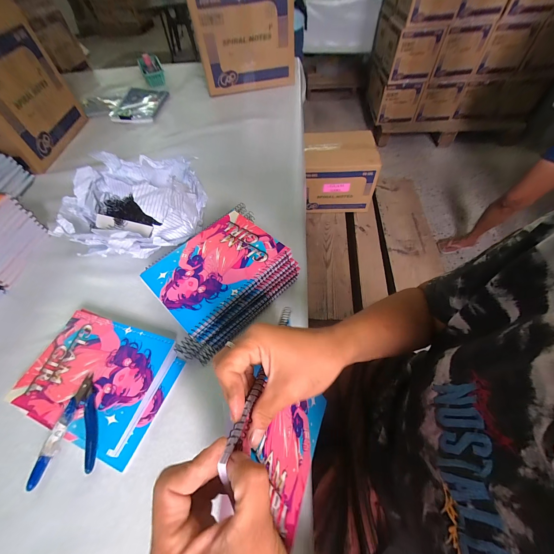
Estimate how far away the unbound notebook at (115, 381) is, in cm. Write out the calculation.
Edges: (170, 339), (98, 460)
Real size across the view ≈ 21.1 cm
Size in pixels = √((170 − 98)² + (460 − 339)²) = 141 px
Focal length ≈ 250 px
Depth = focal length × real size ÷ size in pixels = 250 × 21.1 ÷ 141 = 37.4 cm
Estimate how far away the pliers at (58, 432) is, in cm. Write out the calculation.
Edges: (88, 374), (37, 484)
Real size across the view ≈ 15.5 cm
Size in pixels = √((88 − 37)² + (484 − 374)²) = 121 px
Depth = focal length × real size ÷ size in pixels = 250 × 15.5 ÷ 121 = 32.0 cm
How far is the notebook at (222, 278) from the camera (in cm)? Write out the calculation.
Edges: (164, 306), (259, 227)
Real size across the view ≈ 19.8 cm
Size in pixels = √((259 − 164)² + (306 − 227)²) = 124 px
Depth = focal length × real size ÷ size in pixels = 250 × 19.8 ÷ 124 = 39.9 cm
